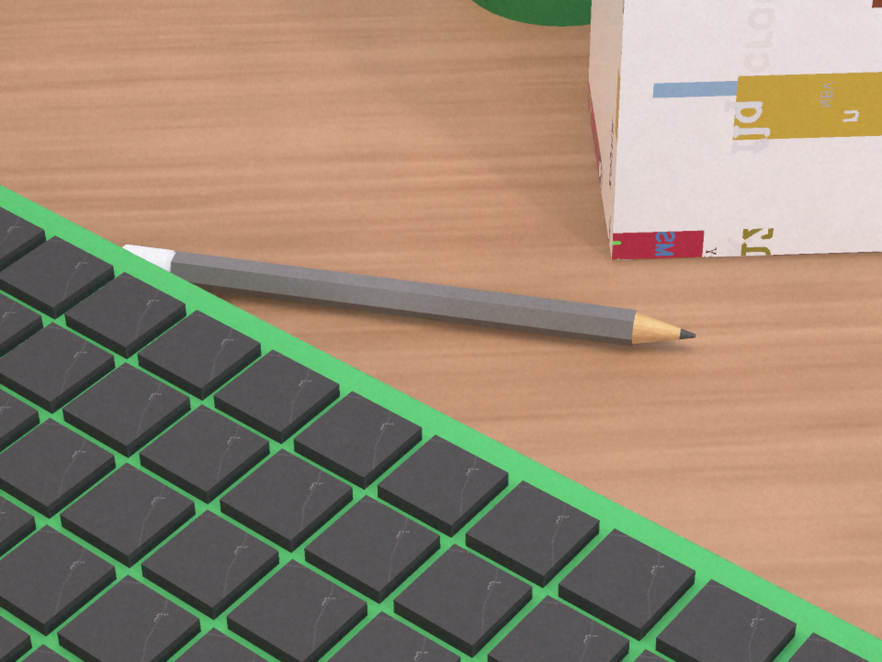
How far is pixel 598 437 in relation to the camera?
40.1 cm

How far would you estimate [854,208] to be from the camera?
1.425 feet

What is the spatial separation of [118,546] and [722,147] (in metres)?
0.146

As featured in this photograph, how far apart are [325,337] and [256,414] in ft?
0.150

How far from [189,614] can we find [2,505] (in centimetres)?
4.2

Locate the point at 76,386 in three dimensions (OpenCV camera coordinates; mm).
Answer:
(-66, 10, 389)

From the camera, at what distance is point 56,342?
39.7cm

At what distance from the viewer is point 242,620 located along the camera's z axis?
13.53 inches

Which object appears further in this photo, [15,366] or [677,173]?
[677,173]

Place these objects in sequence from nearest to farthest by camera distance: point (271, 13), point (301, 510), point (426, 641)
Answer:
point (426, 641)
point (301, 510)
point (271, 13)

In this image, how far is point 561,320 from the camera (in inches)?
16.48

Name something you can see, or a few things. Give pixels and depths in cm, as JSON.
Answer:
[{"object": "pencil", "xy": [413, 299], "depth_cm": 42.4}]

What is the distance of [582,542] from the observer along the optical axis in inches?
14.10

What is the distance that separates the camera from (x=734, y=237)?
438mm

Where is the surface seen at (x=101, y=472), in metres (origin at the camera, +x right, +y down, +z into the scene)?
(-0.059, 0.024, 0.373)

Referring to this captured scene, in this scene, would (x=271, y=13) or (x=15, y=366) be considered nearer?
(x=15, y=366)

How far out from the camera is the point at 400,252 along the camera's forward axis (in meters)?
0.445

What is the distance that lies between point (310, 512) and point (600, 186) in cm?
12.8
